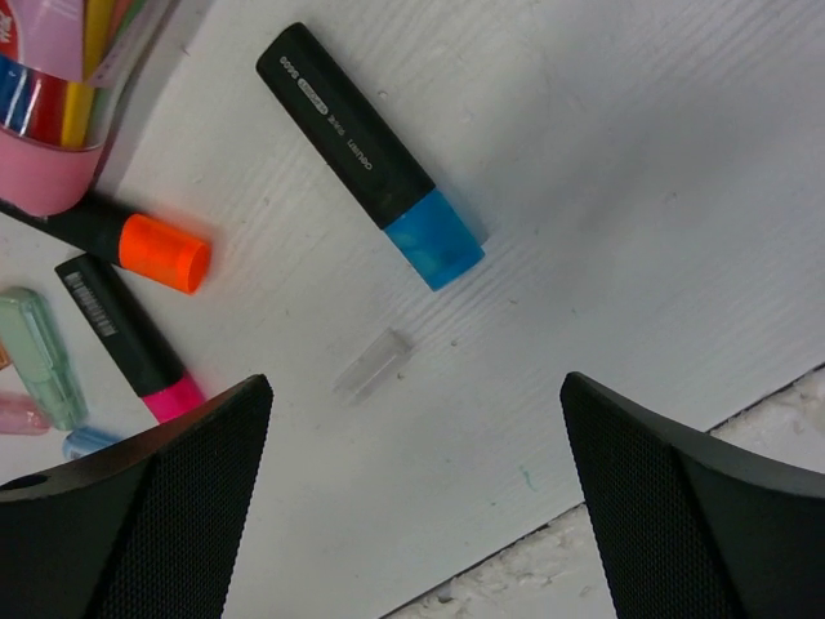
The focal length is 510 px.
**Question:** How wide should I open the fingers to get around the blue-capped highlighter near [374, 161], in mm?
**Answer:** My estimate is 26 millimeters.

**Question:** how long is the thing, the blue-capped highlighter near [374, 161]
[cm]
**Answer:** Somewhere around 10.4 centimeters.

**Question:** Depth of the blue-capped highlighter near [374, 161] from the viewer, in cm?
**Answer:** 18.1 centimeters.

